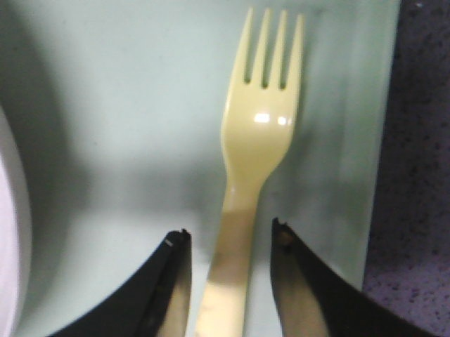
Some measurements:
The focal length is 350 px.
- Should a planner that only sees the right half of the picture be able to grasp the plate located at x=124, y=82?
- No
- Is a small leftward camera yaw a good way to centre the plate located at x=124, y=82?
- Yes
